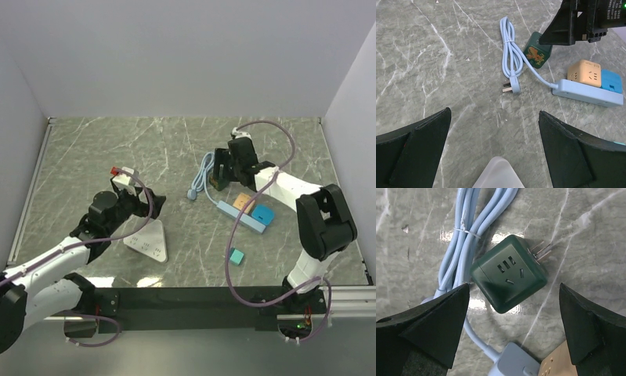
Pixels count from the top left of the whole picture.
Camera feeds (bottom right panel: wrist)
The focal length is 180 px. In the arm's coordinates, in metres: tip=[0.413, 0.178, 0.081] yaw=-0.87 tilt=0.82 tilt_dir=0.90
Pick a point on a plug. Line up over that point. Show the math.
Plug: pixel (507, 276)
Spot straight below the gripper: (516, 285)
Gap right in the picture ≈ -0.009 m
Gap up in the picture ≈ 0.009 m
Picture right, in the arm's axes = (cos(yaw), sin(yaw)) = (cos(-0.87), sin(-0.87)) = (0.645, -0.764)
Picture up, in the arm's axes = (-sin(yaw), cos(yaw)) = (0.764, 0.645)
Move = gap right · picture right + gap up · picture up = -0.009 · (0.645, -0.764) + 0.009 · (0.764, 0.645) = (0.001, 0.013) m
New position = tip + move = (0.413, 0.178) + (0.001, 0.013) = (0.414, 0.191) m
Length of the move = √(0.001² + 0.013²) = 0.013 m
Lined up before moving (within 0.02 m)? 0.013 < 0.02, so yes
